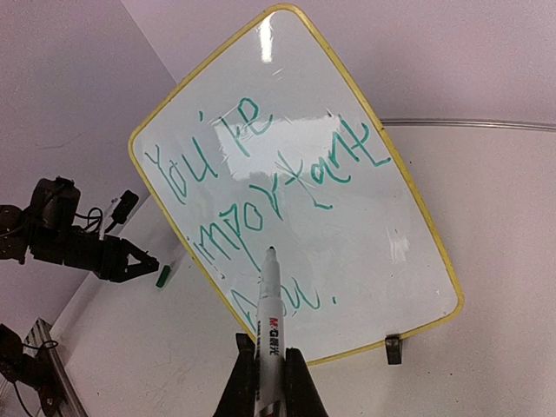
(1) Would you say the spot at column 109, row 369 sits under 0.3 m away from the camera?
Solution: no
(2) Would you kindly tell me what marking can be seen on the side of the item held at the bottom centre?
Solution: It has a small printed logo with red in it, along with some dark lettering.
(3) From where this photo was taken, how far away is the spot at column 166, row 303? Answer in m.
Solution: 0.460 m
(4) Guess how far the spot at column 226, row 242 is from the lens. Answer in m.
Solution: 0.269 m
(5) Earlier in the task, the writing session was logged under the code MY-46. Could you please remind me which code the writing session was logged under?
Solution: The writing session was logged under the code MY-46.
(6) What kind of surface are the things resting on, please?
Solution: A plain, pale surface
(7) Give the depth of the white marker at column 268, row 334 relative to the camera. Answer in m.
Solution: 0.099 m
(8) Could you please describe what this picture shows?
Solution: A black gripper holds a white marker in front of a tilted, yellow-edged whiteboard with green handwriting, while another black robot gripper is visible on the left.
